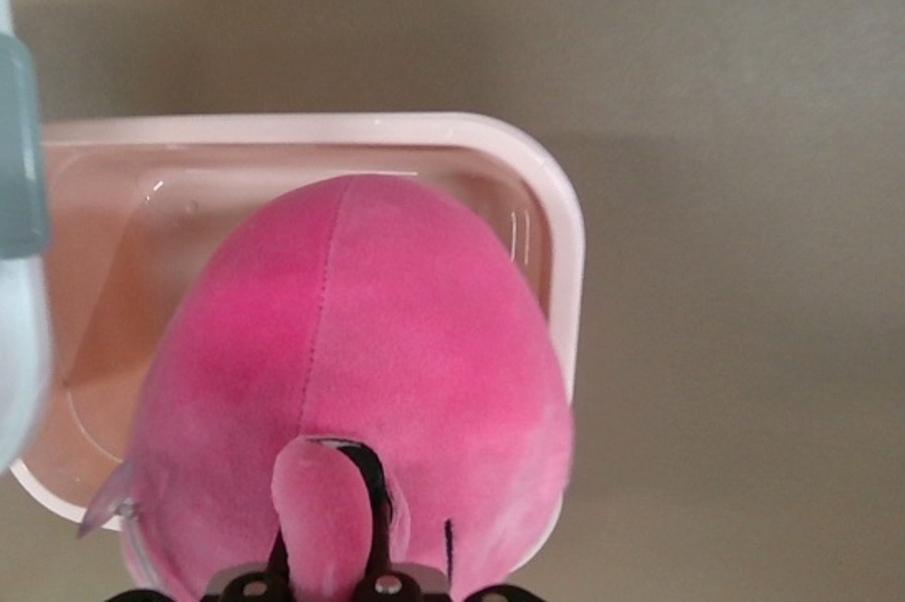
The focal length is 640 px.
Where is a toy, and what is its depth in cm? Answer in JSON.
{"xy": [359, 349], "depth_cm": 17.0}
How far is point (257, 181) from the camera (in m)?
0.442
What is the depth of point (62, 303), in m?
0.416
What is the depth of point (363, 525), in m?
0.124
